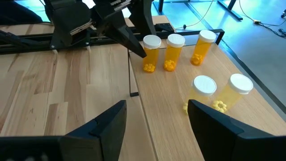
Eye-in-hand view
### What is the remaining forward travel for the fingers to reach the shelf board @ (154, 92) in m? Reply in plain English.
Something like 0.113 meters.

